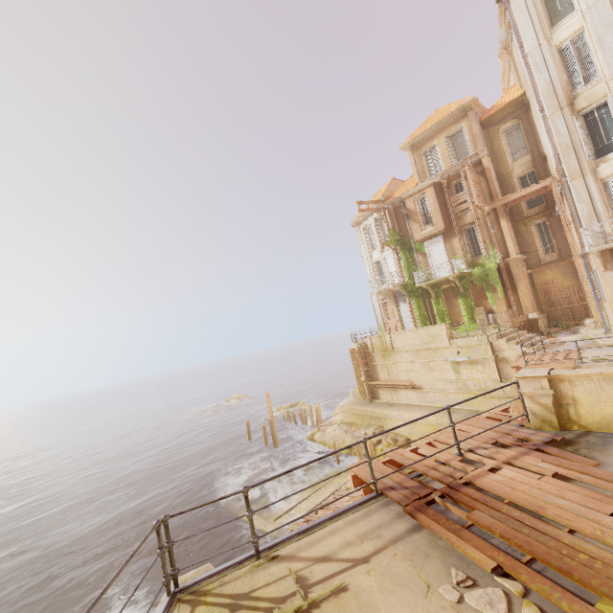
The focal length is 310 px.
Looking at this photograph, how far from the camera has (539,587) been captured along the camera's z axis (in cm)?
302

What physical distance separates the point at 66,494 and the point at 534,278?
49.2 m

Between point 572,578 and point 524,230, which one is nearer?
point 572,578

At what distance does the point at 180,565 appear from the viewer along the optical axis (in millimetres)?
16984

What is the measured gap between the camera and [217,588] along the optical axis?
4129mm

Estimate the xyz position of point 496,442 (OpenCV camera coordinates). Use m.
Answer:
(3.85, 2.77, 6.21)

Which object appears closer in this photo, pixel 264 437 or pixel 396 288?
pixel 396 288

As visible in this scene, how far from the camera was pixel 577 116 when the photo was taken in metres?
16.1

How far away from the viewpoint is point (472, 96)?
2239 cm

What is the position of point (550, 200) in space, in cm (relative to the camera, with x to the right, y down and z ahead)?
(1711, -743, 2152)

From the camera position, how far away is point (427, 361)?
2211 centimetres

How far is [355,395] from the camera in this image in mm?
33594

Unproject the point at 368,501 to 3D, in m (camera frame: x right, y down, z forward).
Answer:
(1.07, 3.38, 5.31)

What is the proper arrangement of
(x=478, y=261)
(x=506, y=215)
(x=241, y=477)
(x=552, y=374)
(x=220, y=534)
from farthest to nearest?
(x=241, y=477) → (x=478, y=261) → (x=506, y=215) → (x=220, y=534) → (x=552, y=374)

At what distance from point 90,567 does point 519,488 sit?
25377 mm

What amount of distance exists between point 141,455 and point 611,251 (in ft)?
170

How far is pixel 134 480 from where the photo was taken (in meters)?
32.6

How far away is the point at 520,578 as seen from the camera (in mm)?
3166

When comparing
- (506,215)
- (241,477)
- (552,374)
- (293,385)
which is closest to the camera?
(552,374)

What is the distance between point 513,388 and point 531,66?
18155 mm

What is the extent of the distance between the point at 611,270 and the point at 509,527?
18.0 metres

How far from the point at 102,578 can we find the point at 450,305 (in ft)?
97.1

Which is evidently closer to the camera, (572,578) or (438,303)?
(572,578)
